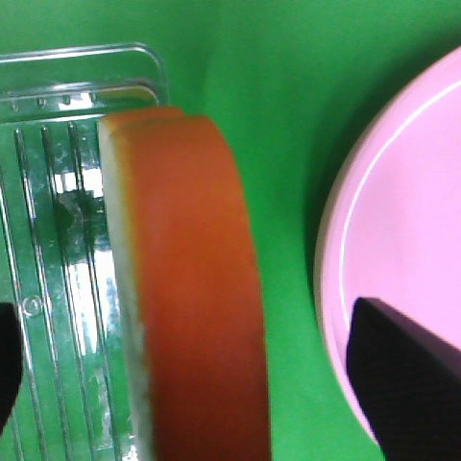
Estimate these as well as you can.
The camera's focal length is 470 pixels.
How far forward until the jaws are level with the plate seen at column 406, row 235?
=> 91 millimetres
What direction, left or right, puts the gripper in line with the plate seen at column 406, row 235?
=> right
